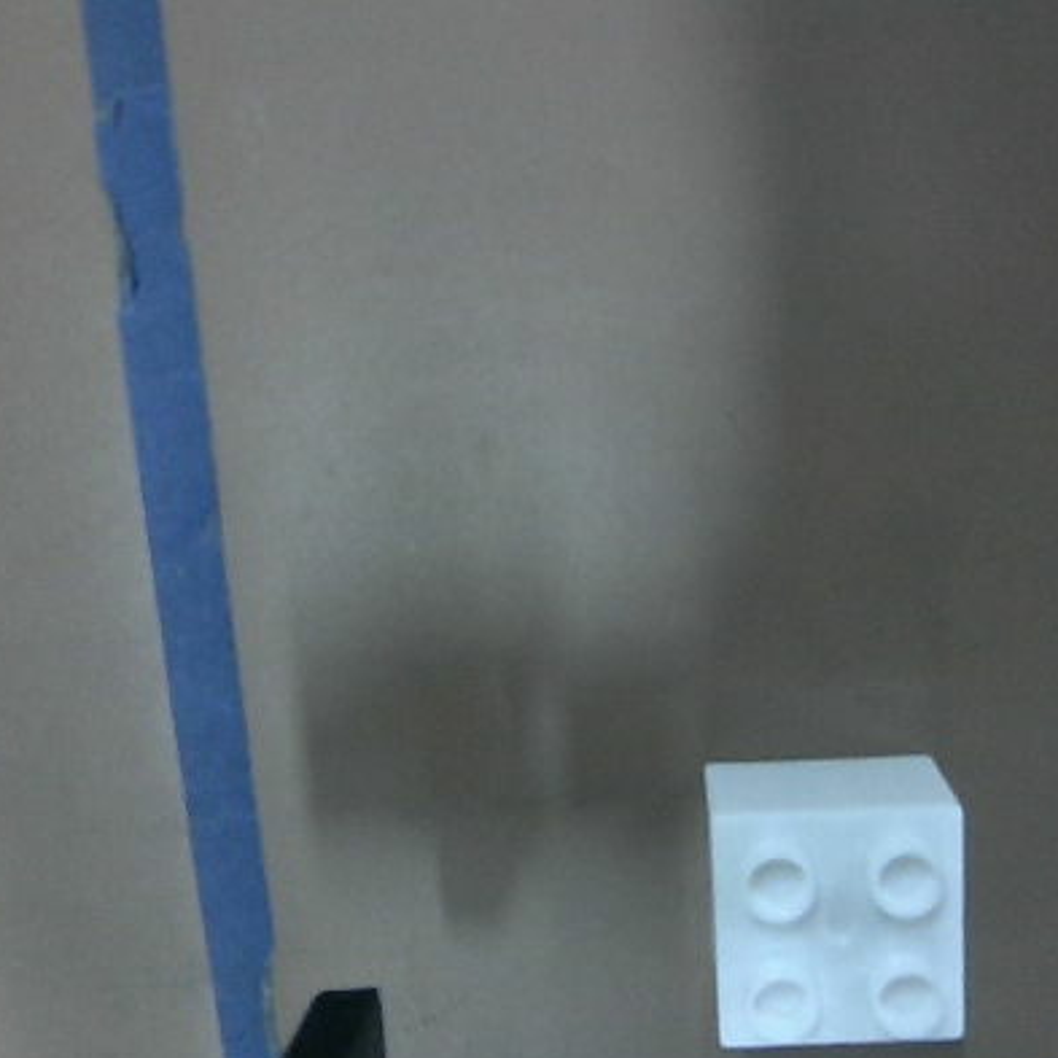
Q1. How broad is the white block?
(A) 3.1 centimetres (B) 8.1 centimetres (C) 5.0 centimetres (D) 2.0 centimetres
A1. (A) 3.1 centimetres

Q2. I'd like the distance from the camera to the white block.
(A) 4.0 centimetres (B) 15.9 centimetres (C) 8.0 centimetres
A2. (B) 15.9 centimetres

